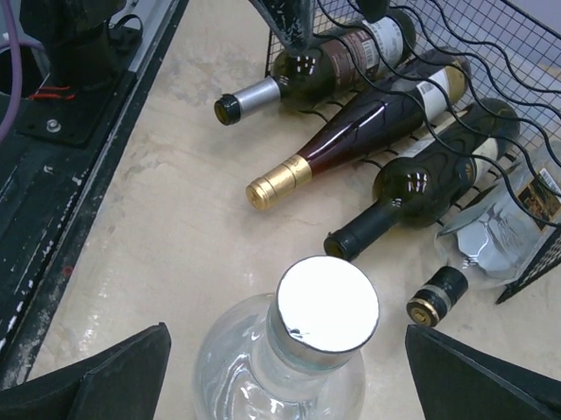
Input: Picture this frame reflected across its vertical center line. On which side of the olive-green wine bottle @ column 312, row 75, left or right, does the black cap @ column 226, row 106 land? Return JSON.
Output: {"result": "right"}
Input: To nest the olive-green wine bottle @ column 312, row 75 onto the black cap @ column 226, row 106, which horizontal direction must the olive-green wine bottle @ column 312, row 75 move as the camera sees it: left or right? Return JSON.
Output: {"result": "left"}
